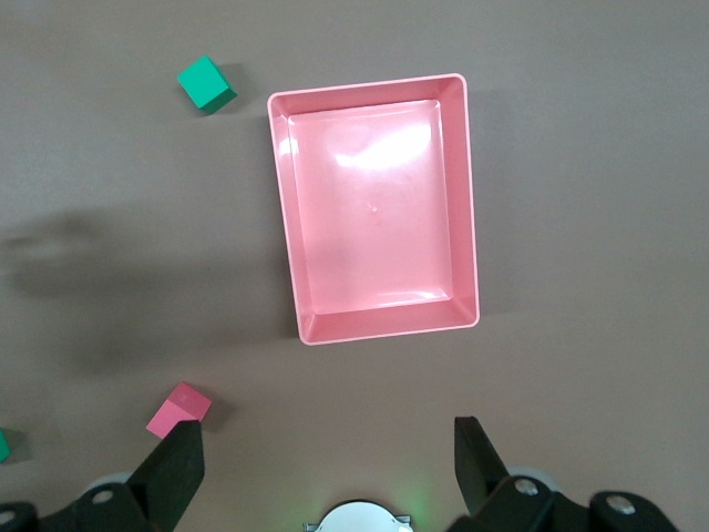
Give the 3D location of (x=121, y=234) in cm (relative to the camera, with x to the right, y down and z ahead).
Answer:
(-35.1, -5.0, 63.4)

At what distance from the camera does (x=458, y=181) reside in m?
0.578

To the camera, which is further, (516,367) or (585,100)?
(516,367)

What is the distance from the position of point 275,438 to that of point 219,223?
36.4 centimetres

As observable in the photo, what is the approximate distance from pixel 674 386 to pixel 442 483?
421 mm

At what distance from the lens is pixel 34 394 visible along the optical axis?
68.3cm

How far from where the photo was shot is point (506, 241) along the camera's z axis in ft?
2.139

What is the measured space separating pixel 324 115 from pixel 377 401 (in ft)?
1.483

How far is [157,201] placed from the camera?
2.054 feet

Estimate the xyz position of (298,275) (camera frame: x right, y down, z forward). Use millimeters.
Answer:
(-80, 10, 590)

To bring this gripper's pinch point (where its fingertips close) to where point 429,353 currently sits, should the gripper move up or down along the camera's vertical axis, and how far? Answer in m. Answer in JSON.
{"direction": "down", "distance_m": 0.077}

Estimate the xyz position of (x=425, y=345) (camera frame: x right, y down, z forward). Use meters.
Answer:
(0.110, 0.123, 0.683)

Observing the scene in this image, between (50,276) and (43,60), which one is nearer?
(43,60)

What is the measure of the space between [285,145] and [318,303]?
0.781 feet

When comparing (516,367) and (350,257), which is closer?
(350,257)

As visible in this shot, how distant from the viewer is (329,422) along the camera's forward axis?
70.7 centimetres

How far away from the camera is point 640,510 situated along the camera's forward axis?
0.092 m

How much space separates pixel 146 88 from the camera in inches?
23.38

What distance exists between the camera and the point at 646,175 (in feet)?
2.087

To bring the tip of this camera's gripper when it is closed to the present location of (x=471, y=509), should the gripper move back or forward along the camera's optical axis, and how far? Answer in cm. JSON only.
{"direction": "back", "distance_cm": 3.8}

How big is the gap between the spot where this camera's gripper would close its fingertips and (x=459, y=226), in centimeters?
47.4

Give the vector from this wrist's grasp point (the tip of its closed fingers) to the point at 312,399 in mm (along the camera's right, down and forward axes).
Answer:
(-61, 155, 534)

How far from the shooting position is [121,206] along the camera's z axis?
62.6cm

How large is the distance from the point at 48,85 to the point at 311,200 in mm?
395

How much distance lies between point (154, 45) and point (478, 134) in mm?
468
